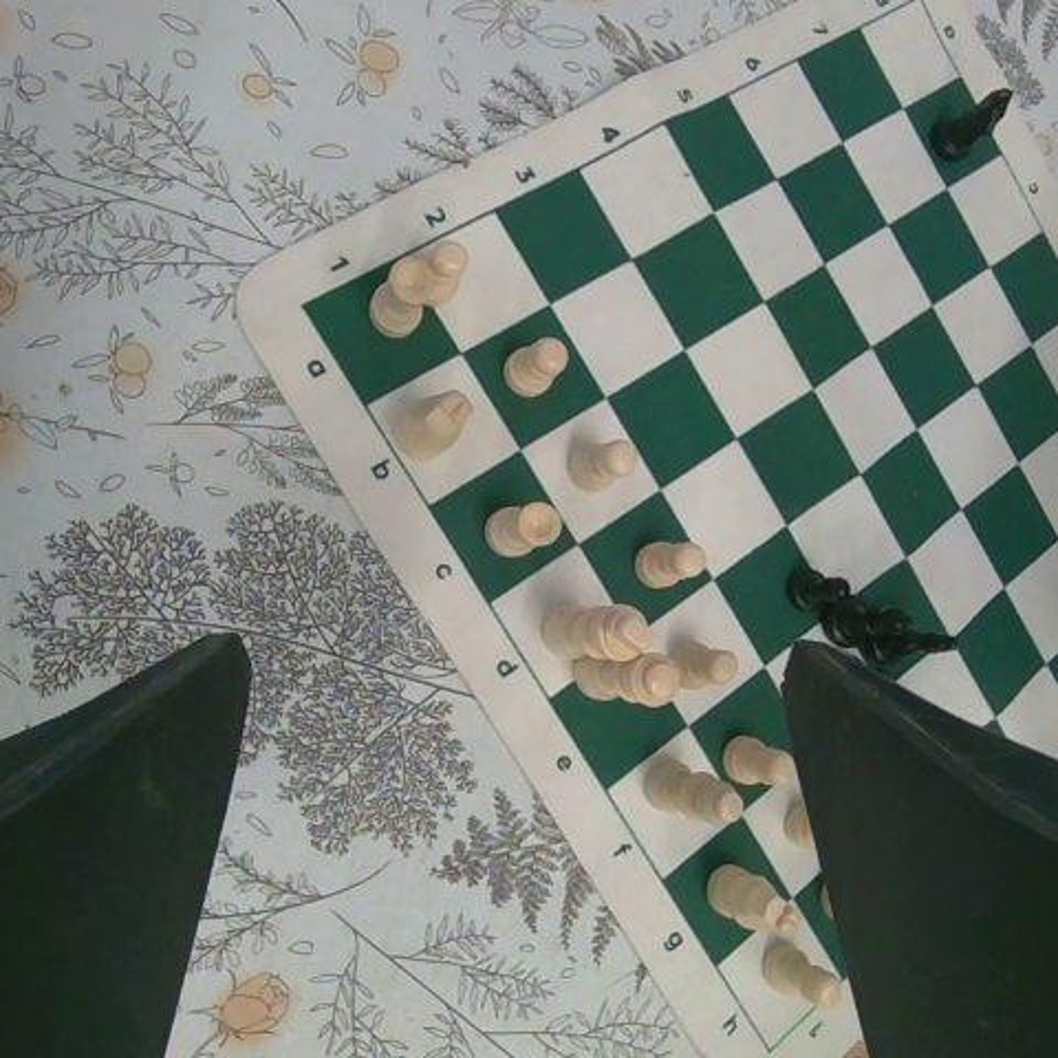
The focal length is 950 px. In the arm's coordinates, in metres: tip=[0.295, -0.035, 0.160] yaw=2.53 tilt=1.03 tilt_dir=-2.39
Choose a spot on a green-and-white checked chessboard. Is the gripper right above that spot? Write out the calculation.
Green-and-white checked chessboard: at (818, 296)
Spot straight below the gripper: (361, 658)
Offset right in the picture ≈ 0.169 m
Offset up in the picture ≈ 0.138 m
Picture right, in the arm's axes = (cos(yaw), sin(yaw)) = (cos(2.53), sin(2.53)) = (-0.819, 0.574)
Picture up, in the arm's axes = (-sin(yaw), cos(yaw)) = (-0.574, -0.819)
Move = offset right * picture right + offset up * picture up = 0.169 * (-0.819, 0.574) + 0.138 * (-0.574, -0.819) = (-0.218, -0.016) m
New position = tip + move = (0.295, -0.035) + (-0.218, -0.016) = (0.077, -0.051) m
Length of the move = sqrt((-0.218)^2 + (-0.016)^2) = 0.219 m
Lined up (within 0.02 m)? 0.219 >= 0.02, so no
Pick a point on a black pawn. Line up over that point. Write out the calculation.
Black pawn: at (959, 131)
Spot straight below the gripper: (361, 658)
Offset right in the picture ≈ 0.230 m
Offset up in the picture ≈ 0.212 m
Picture right, in the arm's axes = (cos(yaw), sin(yaw)) = (cos(2.53), sin(2.53)) = (-0.819, 0.574)
Picture up, in the arm's axes = (-sin(yaw), cos(yaw)) = (-0.574, -0.819)
Move = offset right * picture right + offset up * picture up = 0.230 * (-0.819, 0.574) + 0.212 * (-0.574, -0.819) = (-0.310, -0.042) m
New position = tip + move = (0.295, -0.035) + (-0.310, -0.042) = (-0.015, -0.077) m
Length of the move = sqrt((-0.310)^2 + (-0.042)^2) = 0.313 m
Already lined up (within 0.02 m)? 0.313 >= 0.02, so no
